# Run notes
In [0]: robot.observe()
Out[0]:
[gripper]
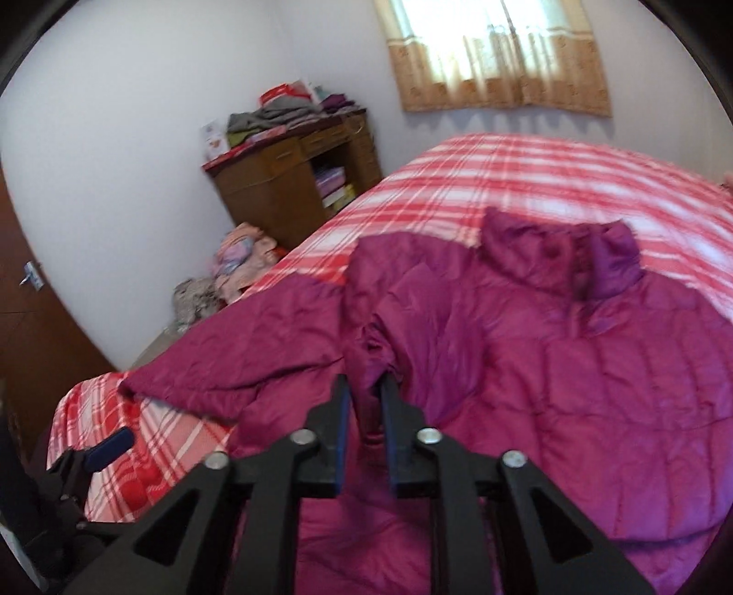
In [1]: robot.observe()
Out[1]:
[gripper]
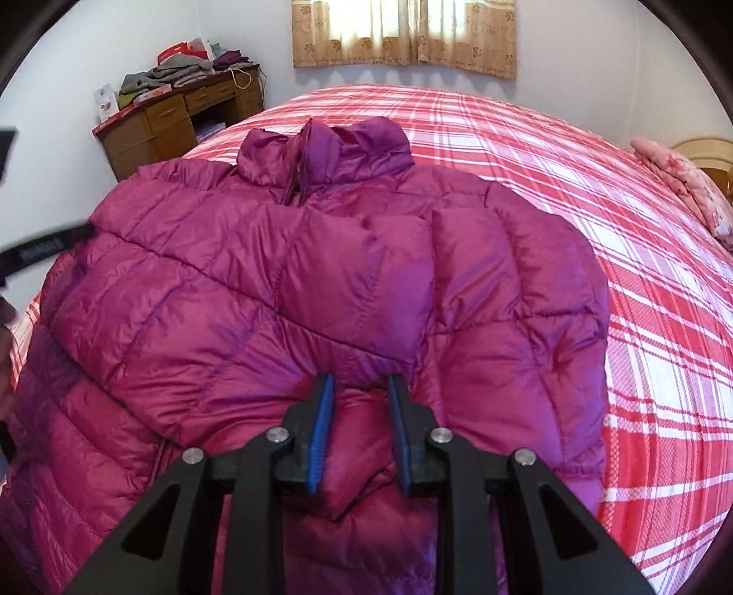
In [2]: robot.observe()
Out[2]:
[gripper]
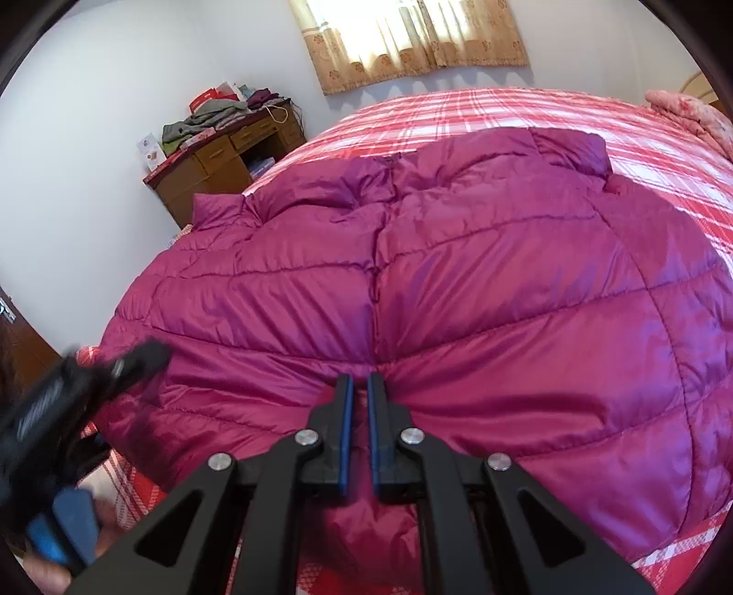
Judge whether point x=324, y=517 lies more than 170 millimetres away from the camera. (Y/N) N
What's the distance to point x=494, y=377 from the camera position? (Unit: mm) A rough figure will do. 87
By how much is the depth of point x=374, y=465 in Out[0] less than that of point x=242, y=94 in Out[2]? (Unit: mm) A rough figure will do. 1454
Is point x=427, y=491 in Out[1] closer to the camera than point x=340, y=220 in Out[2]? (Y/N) Y
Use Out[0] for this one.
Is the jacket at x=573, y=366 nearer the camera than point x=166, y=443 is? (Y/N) Y
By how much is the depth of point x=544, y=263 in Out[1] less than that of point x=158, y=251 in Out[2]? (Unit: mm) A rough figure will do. 1374
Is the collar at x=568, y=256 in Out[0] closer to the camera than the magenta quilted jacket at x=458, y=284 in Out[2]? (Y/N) N
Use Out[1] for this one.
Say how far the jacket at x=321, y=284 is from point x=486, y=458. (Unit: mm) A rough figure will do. 93
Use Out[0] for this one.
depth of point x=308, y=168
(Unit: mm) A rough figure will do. 1457
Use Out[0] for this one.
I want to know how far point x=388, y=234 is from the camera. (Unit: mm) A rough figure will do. 256
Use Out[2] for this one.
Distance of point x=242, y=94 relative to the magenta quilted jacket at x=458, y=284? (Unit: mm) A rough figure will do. 2464
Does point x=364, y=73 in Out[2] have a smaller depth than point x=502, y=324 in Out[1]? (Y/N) N
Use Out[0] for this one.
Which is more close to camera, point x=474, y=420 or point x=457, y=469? point x=457, y=469
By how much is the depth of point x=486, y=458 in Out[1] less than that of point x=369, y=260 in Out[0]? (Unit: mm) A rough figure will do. 170
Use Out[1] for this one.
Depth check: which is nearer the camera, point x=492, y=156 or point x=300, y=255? point x=300, y=255
